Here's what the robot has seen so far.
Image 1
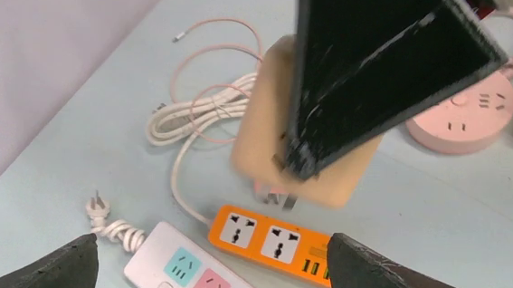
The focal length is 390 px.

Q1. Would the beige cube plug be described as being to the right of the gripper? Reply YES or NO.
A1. YES.

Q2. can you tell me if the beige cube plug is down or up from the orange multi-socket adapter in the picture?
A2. Up.

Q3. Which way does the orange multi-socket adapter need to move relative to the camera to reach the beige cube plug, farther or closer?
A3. Closer.

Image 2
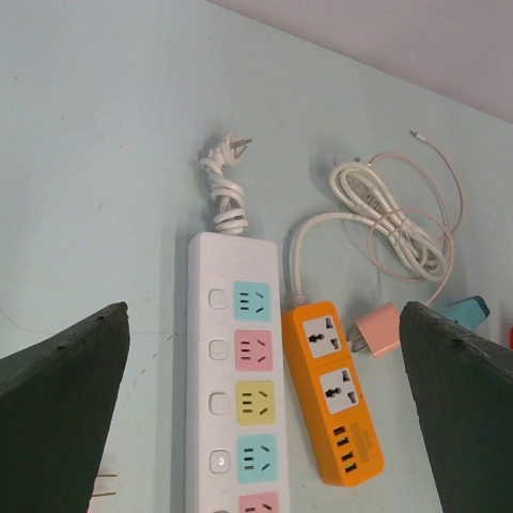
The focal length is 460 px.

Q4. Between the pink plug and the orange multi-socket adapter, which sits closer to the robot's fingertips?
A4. The orange multi-socket adapter.

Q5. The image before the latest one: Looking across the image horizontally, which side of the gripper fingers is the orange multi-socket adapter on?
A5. Right.

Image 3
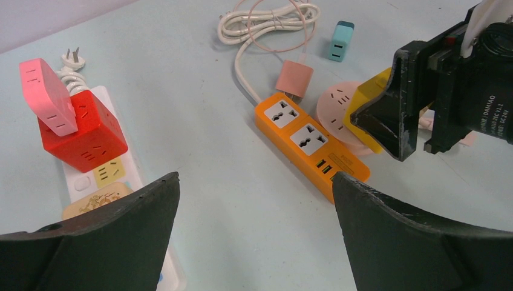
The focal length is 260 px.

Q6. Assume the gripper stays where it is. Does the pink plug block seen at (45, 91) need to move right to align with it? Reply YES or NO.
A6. YES.

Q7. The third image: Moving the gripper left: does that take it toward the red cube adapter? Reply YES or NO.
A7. YES.

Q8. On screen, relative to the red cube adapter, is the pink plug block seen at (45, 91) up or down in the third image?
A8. Up.

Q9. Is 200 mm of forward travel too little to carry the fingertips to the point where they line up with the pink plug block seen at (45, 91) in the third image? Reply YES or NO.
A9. NO.

